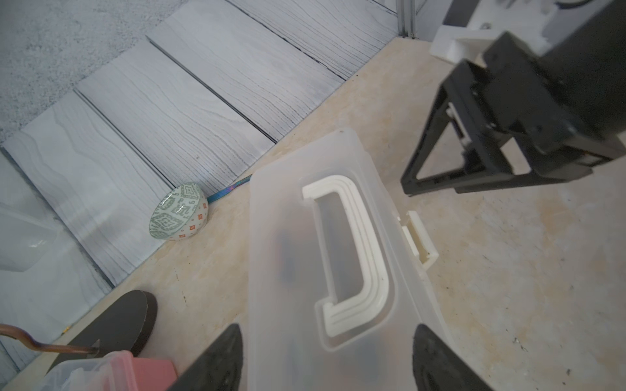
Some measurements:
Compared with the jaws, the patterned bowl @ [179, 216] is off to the left.
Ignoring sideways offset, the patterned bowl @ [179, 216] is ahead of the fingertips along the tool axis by 11.4 inches.
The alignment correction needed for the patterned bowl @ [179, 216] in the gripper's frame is 10.2 inches left and 4.4 inches down.
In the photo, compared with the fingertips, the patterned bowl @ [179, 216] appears higher.
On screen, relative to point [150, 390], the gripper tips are higher.
